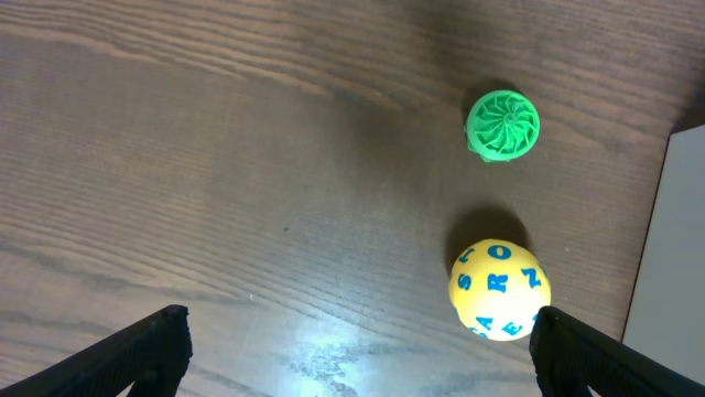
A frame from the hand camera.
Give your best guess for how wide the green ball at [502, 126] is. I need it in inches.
2.0 inches
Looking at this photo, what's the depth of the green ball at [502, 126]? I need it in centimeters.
25.6 centimeters
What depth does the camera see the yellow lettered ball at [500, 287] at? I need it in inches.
8.6 inches
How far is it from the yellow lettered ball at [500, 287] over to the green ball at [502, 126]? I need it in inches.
4.5 inches
